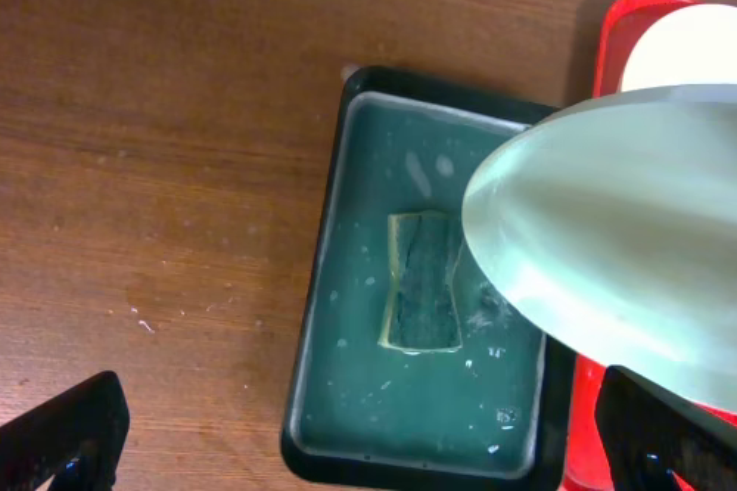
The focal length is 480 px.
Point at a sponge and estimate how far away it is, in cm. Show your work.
Location: (423, 280)
Edges: (420, 211), (420, 351)
Size in the image = 351 - 211 = 140 px
Real size ≈ 10.0 cm
Depth = focal length * real size / size in the image = 480 * 10.0 / 140 = 34.3 cm
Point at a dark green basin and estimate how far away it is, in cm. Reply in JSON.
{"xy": [351, 389], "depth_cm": 33.1}
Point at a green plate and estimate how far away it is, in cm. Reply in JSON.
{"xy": [674, 257], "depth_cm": 21.3}
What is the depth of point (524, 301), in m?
0.260
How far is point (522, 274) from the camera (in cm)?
25.3
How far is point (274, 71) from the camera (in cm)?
35.6
